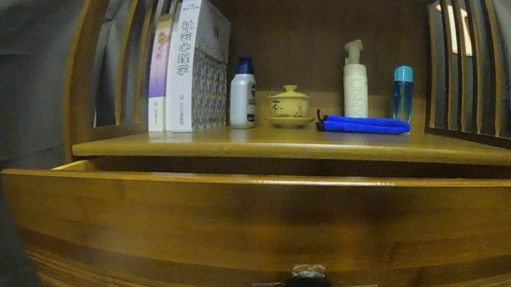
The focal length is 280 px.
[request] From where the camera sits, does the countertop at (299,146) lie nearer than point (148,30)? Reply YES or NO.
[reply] YES
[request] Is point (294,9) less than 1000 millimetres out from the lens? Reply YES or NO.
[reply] YES
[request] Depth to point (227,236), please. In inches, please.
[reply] 6.0 inches
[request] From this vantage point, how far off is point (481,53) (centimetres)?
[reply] 29.8 centimetres
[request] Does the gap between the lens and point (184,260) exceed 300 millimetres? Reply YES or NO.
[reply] NO
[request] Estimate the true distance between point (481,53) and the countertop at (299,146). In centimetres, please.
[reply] 35.3 centimetres
